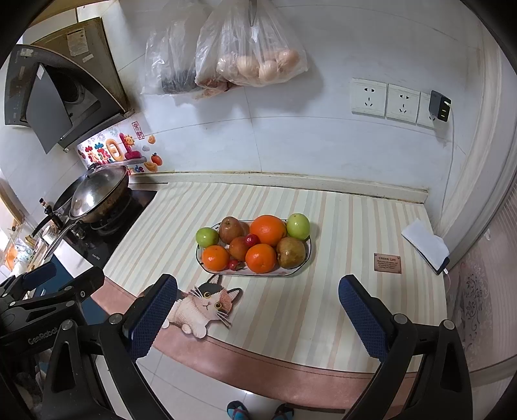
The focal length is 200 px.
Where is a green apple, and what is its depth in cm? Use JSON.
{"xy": [299, 226], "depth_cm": 42.1}
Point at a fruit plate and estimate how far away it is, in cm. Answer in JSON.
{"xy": [279, 271], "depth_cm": 41.7}
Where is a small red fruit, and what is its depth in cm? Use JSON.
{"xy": [252, 239], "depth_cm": 41.9}
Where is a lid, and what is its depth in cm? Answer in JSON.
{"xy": [97, 184], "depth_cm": 55.5}
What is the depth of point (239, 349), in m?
0.328
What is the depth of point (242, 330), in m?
0.356
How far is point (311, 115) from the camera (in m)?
0.439
